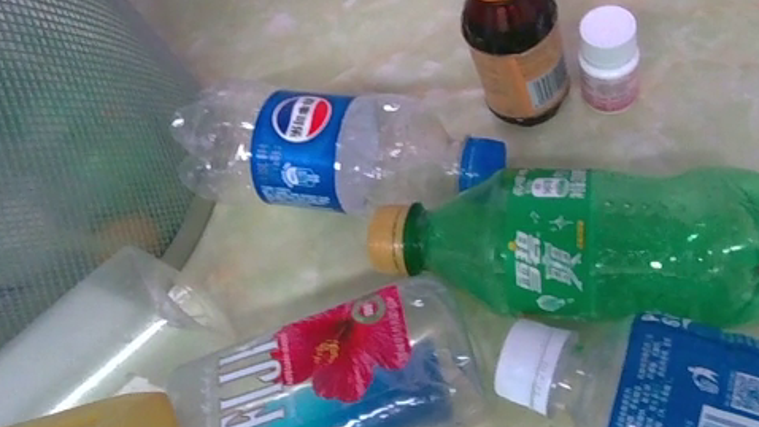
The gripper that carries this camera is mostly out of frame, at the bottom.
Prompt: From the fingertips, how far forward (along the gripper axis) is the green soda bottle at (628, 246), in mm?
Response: Roughly 120 mm.

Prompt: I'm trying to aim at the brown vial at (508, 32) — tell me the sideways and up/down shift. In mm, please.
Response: Shift 13 mm to the right and 17 mm up.

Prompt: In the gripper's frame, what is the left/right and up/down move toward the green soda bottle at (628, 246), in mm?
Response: The in-plane displacement from the gripper axis to the green soda bottle at (628, 246) amounts to 53 mm to the right and 43 mm down.

